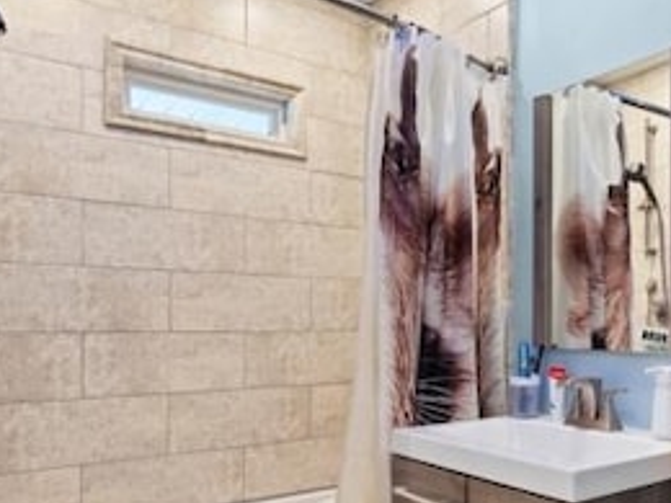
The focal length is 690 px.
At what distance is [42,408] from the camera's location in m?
2.54

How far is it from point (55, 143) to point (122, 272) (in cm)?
47

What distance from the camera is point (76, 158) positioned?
2674mm

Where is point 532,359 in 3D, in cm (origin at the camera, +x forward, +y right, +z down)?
(213, 65, 35)

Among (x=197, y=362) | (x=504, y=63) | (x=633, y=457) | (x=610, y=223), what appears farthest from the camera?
(x=197, y=362)

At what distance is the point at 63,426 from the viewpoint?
2556mm

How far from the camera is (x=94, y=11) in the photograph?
2.76m

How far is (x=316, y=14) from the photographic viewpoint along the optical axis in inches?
124

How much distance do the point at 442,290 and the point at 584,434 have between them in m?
0.62

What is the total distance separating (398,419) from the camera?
1.98 m

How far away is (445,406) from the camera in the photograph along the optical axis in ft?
6.84

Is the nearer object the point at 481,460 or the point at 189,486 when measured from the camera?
the point at 481,460

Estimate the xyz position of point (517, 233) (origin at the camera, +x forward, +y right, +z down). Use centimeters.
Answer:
(230, 63, -6)

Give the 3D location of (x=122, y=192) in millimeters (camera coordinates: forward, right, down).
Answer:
(2730, -720, -191)

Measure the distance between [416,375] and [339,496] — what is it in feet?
1.42

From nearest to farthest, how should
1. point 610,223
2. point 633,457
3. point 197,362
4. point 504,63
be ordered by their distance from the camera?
1. point 633,457
2. point 610,223
3. point 504,63
4. point 197,362

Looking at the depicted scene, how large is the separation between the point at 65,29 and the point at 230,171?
69 centimetres

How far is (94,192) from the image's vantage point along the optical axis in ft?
8.82

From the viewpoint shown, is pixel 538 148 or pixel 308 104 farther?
pixel 308 104

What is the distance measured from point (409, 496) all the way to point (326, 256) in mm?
1414

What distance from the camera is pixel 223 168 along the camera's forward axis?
9.52ft

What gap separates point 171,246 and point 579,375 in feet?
5.23

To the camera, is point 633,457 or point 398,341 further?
point 398,341
